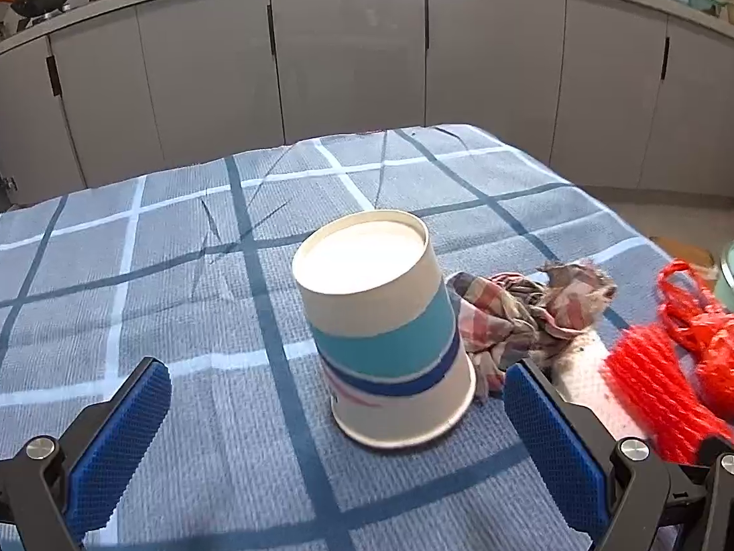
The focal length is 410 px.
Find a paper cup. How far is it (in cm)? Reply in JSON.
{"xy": [395, 364], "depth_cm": 14.4}
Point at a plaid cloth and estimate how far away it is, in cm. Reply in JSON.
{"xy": [261, 543], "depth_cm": 13.6}
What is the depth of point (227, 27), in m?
1.031
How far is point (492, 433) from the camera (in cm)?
17.4
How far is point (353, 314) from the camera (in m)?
0.134
